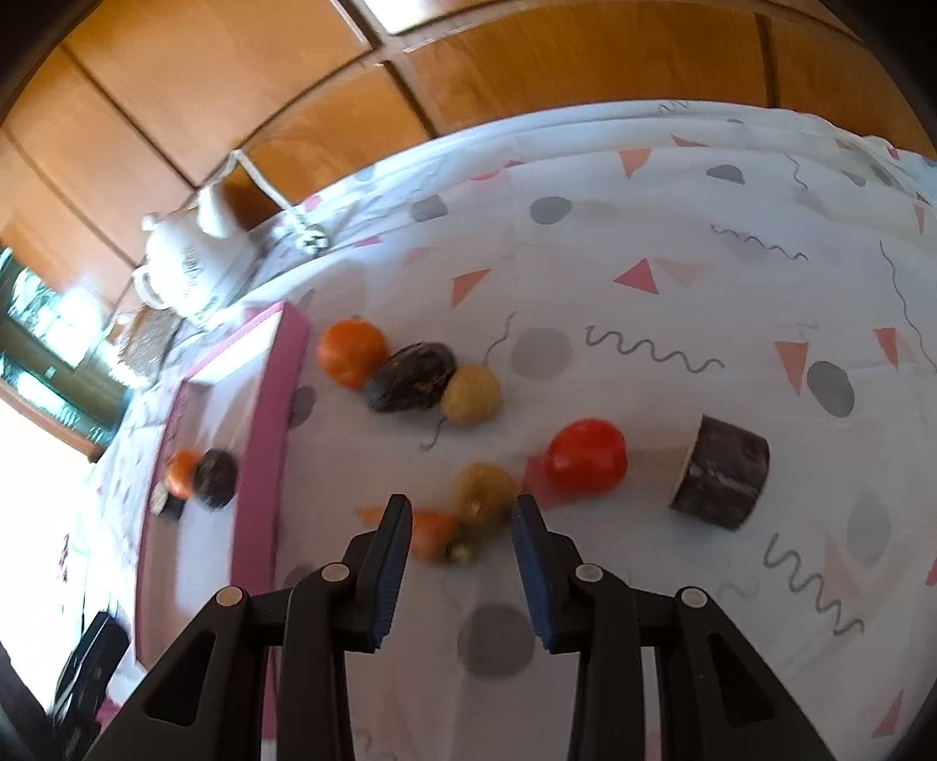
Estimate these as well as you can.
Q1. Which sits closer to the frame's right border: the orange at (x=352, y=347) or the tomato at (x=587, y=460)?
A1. the tomato

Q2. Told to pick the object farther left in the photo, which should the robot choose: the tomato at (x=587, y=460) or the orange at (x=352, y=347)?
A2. the orange

